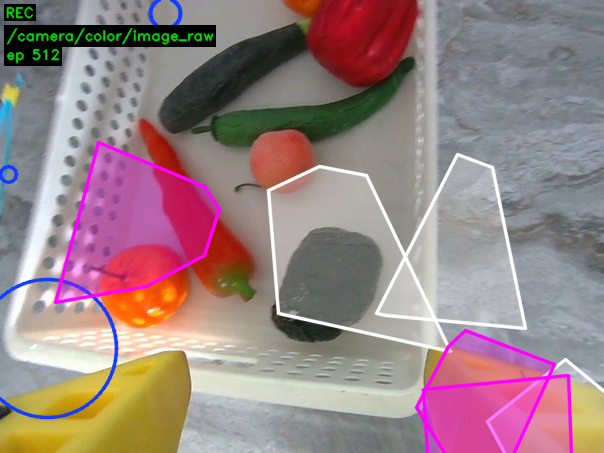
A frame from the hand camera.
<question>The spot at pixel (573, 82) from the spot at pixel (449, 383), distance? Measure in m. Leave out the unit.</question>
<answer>0.261</answer>
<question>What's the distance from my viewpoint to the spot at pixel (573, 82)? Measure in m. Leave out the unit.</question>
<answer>0.247</answer>
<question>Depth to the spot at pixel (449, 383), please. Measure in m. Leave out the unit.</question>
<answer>0.080</answer>
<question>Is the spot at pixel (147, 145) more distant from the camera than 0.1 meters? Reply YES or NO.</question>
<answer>YES</answer>
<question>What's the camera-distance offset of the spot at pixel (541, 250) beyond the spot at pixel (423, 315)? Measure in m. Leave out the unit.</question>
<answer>0.067</answer>
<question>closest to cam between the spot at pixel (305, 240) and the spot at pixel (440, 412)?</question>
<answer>spot at pixel (440, 412)</answer>
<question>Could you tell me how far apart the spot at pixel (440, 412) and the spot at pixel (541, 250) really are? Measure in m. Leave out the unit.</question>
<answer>0.190</answer>
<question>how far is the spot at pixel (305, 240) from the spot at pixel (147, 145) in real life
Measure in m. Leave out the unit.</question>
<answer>0.177</answer>
